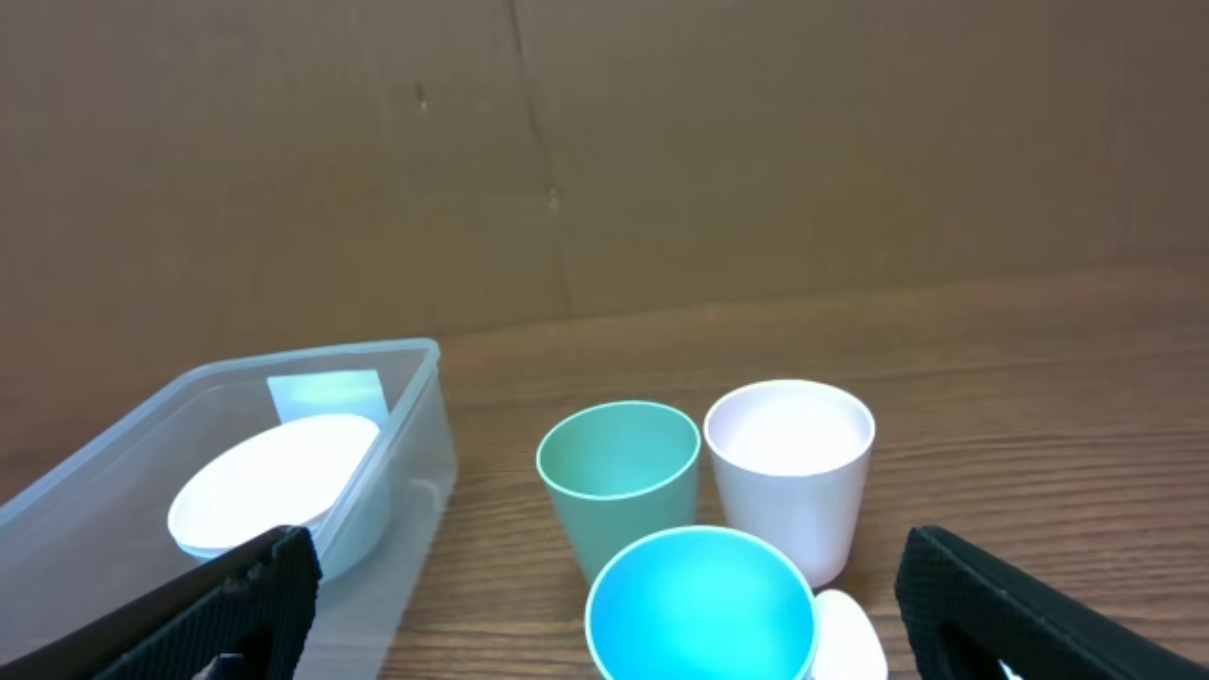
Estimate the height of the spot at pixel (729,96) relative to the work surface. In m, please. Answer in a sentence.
It's 0.19 m up.
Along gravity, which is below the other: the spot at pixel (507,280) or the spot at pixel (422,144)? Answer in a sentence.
It's the spot at pixel (507,280).
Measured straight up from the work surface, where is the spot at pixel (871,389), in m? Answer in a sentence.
Its height is 0.00 m.
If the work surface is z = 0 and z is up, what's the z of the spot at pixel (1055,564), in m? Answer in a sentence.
It's 0.00 m up.
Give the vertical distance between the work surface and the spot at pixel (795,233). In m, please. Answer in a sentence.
It's 0.06 m up.
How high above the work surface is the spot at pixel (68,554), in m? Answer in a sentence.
It's 0.07 m up.
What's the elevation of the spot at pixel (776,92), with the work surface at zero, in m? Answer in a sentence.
It's 0.19 m up.
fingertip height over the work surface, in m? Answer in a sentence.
The drop is 0.19 m.
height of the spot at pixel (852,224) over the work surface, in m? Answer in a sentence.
Its height is 0.07 m.
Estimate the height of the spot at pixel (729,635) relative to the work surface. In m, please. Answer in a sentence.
It's 0.04 m up.
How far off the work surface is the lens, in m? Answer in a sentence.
It's 0.26 m up.
